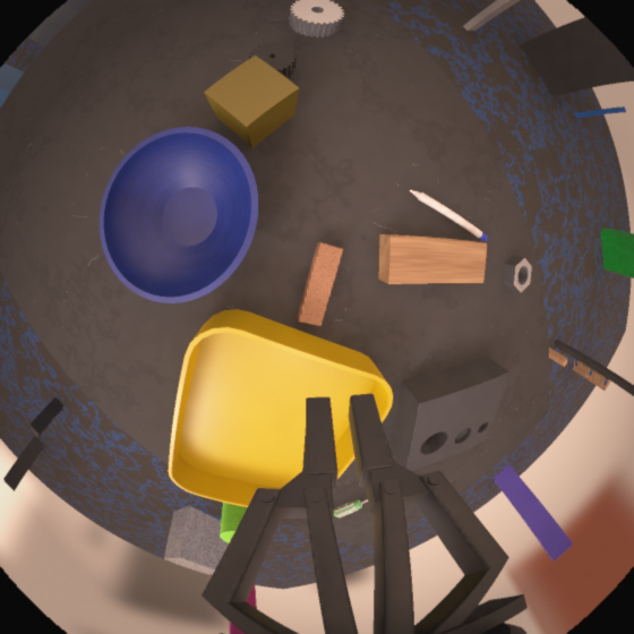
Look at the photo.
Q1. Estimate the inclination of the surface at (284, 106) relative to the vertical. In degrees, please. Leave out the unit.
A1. 0

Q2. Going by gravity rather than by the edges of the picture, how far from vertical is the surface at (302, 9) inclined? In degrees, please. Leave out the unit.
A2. 90

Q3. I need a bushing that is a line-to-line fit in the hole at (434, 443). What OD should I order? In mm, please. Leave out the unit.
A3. 40

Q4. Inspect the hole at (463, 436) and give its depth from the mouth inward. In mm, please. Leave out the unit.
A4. 8

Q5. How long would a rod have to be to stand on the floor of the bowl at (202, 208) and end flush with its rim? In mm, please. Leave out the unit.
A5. 44

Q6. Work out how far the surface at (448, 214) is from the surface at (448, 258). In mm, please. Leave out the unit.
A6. 48

